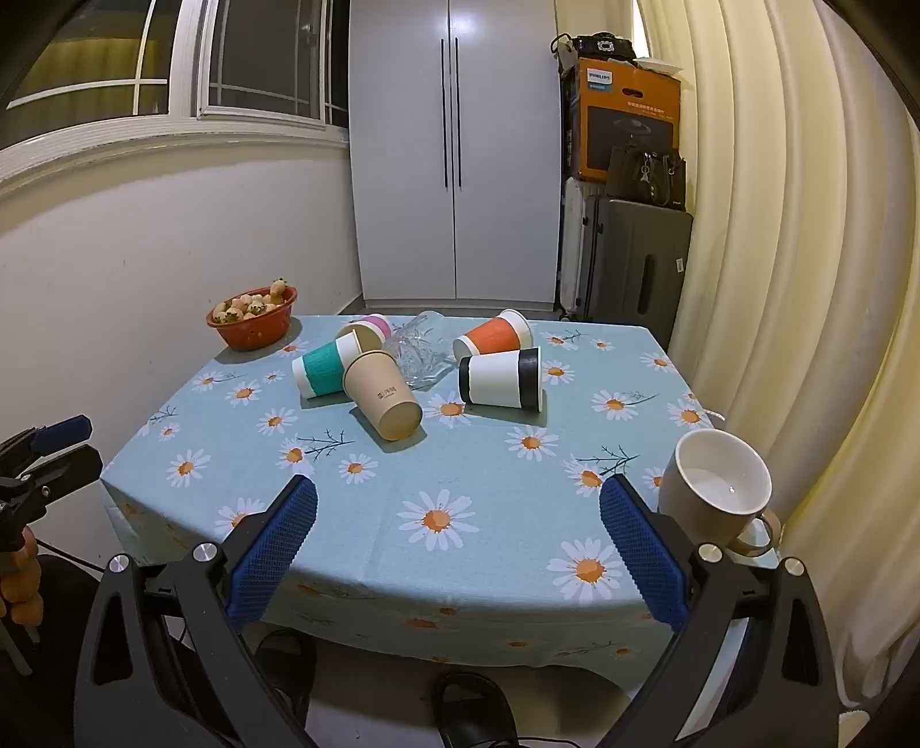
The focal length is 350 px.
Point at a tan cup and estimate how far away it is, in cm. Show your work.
Location: (375, 382)
Opposite edges: (359, 356), (404, 438)
Apparent span = √((404 - 359)² + (438 - 356)²) = 94 px
Physical span ≈ 10.4 cm
Distance = focal length × physical span / apparent span = 350 × 10.4 / 94 = 38.7 cm
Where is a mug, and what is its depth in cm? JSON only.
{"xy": [717, 484], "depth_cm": 25.6}
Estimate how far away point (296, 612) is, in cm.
31.7
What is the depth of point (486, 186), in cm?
144.1
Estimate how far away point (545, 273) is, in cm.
163.3
